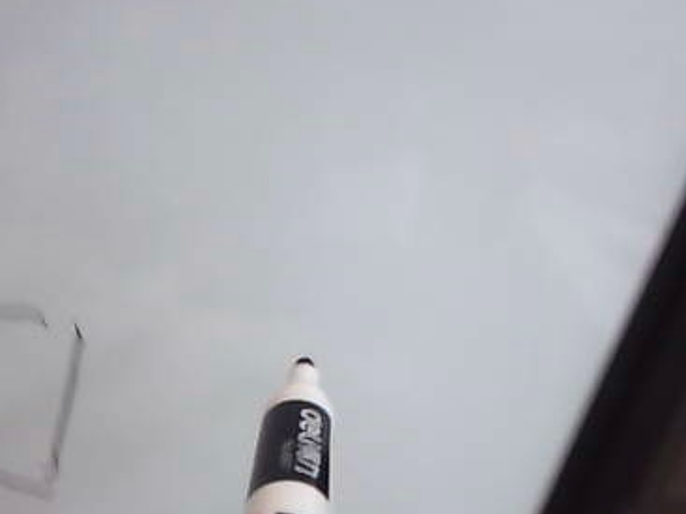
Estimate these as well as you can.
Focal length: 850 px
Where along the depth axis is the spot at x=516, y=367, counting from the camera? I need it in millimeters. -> About 433 millimeters.
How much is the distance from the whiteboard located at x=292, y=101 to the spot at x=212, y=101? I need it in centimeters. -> About 3.9 centimeters.
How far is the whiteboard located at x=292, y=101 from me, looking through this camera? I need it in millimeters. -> About 406 millimeters.
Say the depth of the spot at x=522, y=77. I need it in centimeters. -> About 38.9 centimeters.
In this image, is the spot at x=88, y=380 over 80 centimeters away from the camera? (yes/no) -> No.
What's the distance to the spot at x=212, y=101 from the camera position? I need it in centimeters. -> About 41.2 centimeters.
